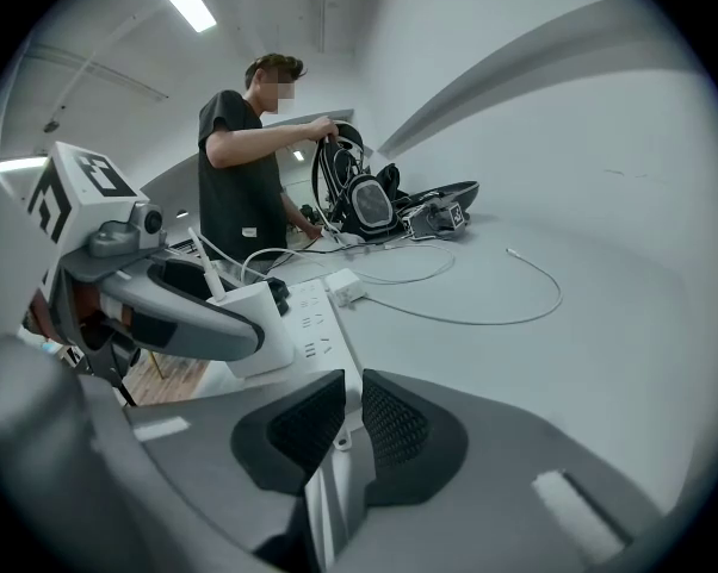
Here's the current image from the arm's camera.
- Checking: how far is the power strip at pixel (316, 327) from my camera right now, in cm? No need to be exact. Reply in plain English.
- About 18 cm.
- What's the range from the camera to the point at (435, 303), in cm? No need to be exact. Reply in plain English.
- About 23 cm from the camera.
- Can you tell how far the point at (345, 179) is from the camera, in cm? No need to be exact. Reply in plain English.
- Around 47 cm.
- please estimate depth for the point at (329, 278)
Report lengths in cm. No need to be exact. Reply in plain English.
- Maybe 28 cm.
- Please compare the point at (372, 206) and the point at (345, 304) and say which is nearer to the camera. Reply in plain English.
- The point at (345, 304) is the nearer one.
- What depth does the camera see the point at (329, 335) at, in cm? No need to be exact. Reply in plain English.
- About 16 cm from the camera.
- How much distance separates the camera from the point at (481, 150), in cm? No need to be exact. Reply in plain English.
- I'd estimate 78 cm.
